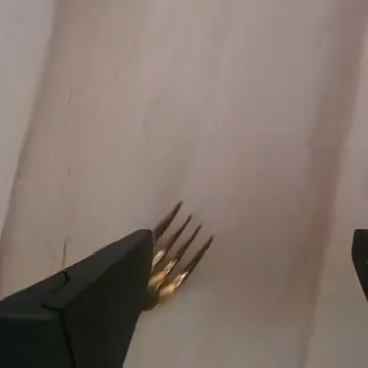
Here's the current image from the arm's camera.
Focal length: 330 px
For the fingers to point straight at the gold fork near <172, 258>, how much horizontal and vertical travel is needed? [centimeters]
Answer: left by 3.2 centimeters; down by 2.0 centimeters
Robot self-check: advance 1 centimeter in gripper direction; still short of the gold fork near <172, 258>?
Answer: yes
